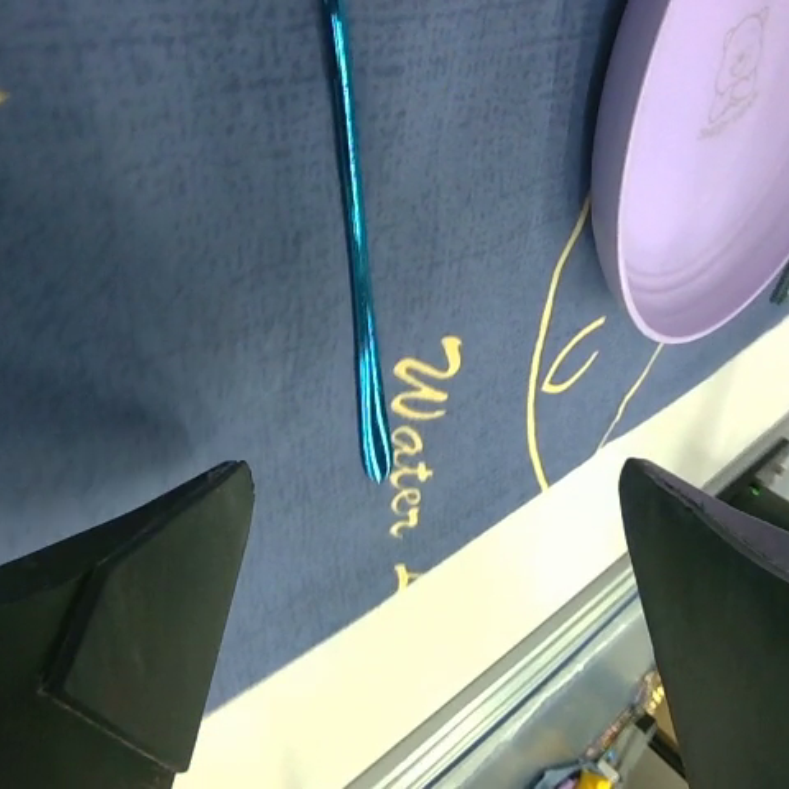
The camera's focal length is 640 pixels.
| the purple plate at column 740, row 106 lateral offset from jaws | right: 0.119m |
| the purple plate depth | 0.249m |
